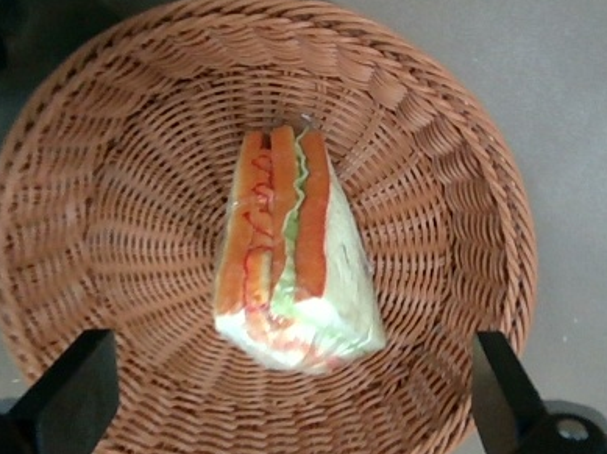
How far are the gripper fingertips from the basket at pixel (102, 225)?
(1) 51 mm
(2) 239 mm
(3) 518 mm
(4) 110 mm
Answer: 2
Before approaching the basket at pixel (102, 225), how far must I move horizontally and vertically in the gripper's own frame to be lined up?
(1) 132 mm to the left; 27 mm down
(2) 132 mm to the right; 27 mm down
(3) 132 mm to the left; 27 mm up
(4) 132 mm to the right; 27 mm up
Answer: 1
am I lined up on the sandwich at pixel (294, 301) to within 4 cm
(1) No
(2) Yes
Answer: 2
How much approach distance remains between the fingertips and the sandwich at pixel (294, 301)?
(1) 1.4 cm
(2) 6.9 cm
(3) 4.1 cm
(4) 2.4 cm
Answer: 2
